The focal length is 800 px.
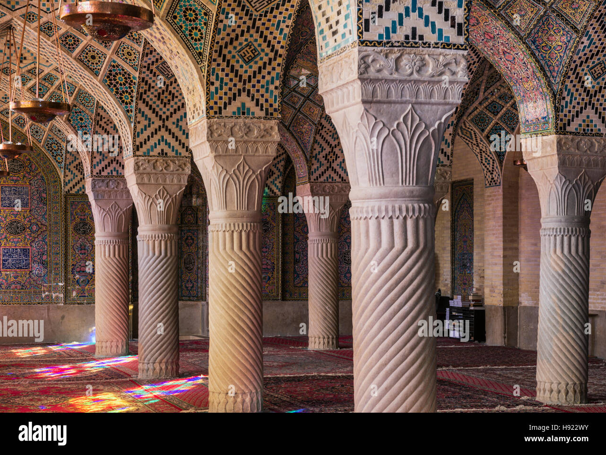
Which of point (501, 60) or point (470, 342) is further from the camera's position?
point (470, 342)

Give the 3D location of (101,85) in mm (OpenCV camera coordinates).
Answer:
(-2355, -1659, 9290)

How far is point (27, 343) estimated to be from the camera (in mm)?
14573

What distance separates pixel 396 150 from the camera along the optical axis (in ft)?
13.5

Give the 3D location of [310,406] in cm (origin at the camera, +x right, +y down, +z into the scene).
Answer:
(7, 167, 744)

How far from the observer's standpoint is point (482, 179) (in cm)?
1423

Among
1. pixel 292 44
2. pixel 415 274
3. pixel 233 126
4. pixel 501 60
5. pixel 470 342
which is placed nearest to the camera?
pixel 415 274

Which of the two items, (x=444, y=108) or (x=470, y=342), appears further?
(x=470, y=342)

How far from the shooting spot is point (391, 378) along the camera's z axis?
4027 mm

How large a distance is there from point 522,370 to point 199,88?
5668 millimetres

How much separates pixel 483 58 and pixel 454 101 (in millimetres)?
6882

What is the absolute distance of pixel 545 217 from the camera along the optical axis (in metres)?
7.62

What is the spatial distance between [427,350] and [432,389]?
204mm

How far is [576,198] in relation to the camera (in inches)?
296

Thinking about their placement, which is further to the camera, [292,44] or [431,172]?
[292,44]

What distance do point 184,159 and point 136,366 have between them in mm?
3113

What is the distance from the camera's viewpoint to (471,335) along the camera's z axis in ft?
45.5

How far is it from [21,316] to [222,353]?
906cm

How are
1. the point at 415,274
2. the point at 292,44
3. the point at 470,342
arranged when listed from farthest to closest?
the point at 470,342 → the point at 292,44 → the point at 415,274

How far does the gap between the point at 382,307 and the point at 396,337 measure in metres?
0.17

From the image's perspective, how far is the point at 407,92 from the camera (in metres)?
4.12

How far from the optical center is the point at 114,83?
9.25 metres

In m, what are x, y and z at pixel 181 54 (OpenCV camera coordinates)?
(-1.08, -1.54, 7.06)
